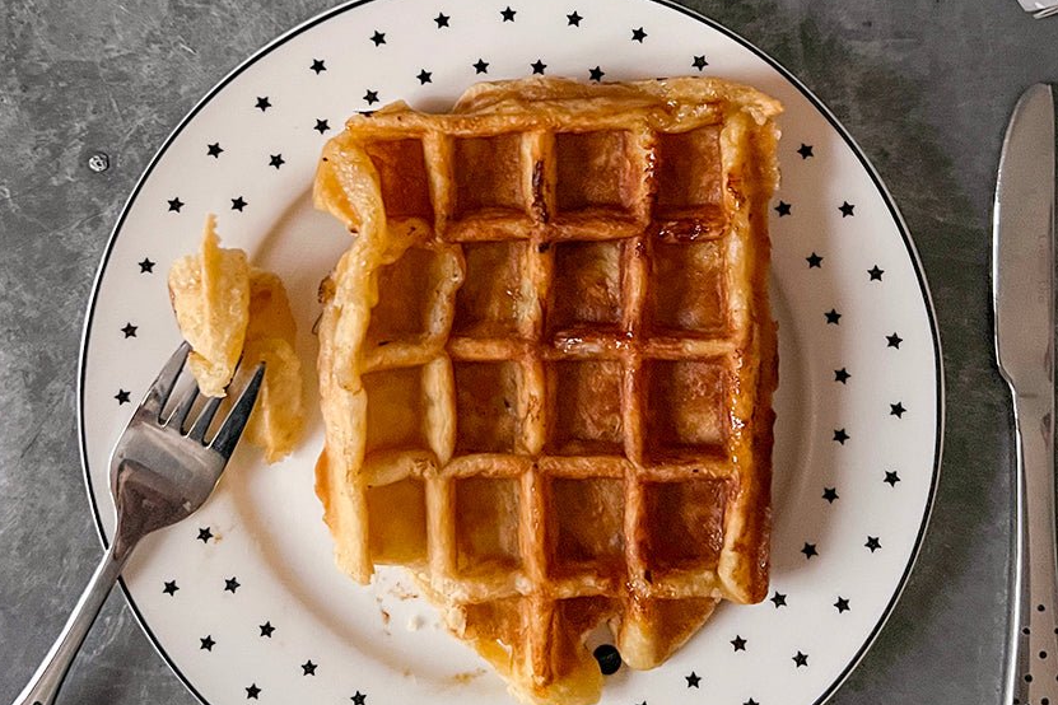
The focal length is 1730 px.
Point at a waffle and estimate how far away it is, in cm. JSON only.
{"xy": [555, 363], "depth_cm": 40.1}
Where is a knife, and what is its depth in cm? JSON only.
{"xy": [1034, 519], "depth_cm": 43.1}
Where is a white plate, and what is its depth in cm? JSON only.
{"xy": [386, 640], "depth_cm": 42.4}
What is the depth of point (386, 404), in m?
0.401
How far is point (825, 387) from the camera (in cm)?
42.2
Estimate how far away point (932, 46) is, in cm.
43.8
